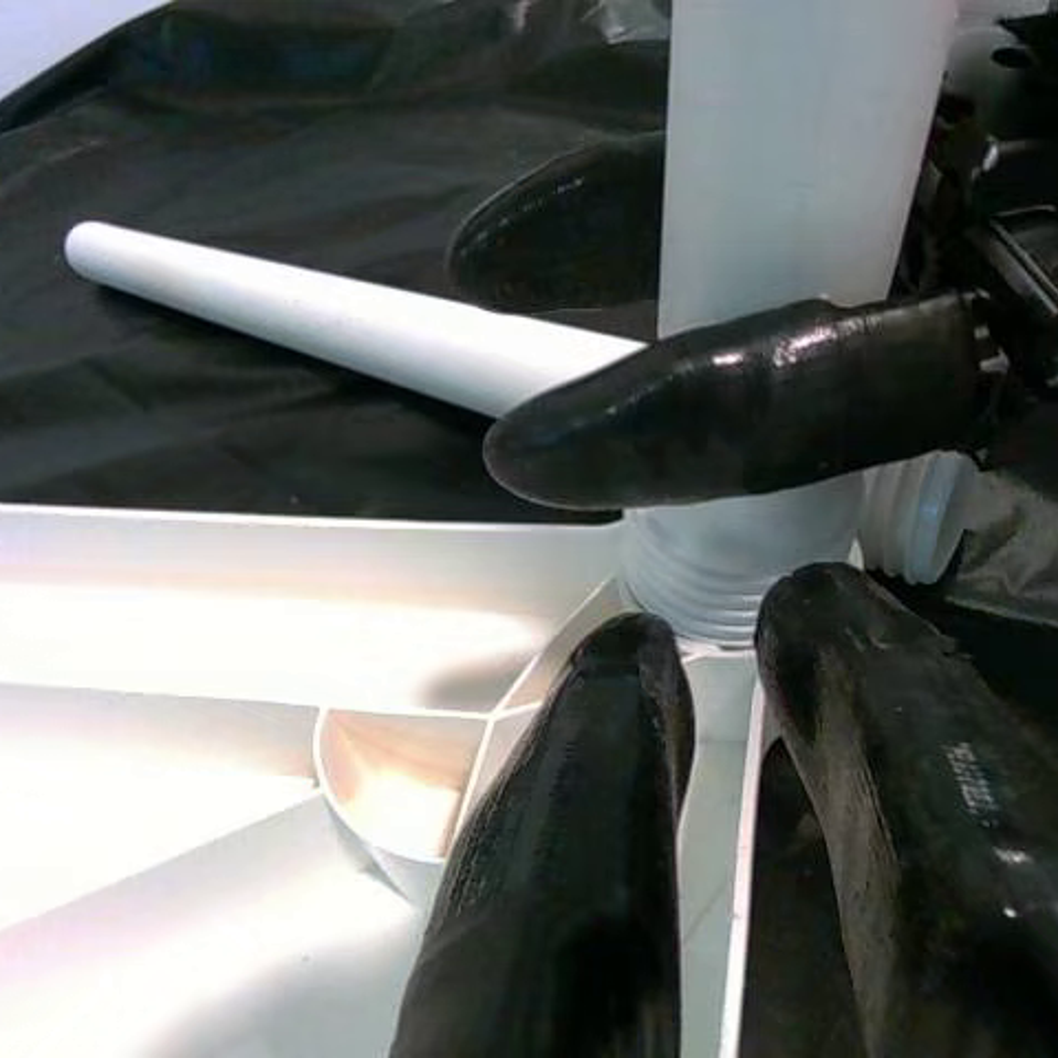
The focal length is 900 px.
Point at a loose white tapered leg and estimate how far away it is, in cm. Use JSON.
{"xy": [329, 329], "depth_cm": 30.8}
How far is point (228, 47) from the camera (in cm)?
49.0
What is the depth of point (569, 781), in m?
0.067
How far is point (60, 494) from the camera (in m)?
0.277
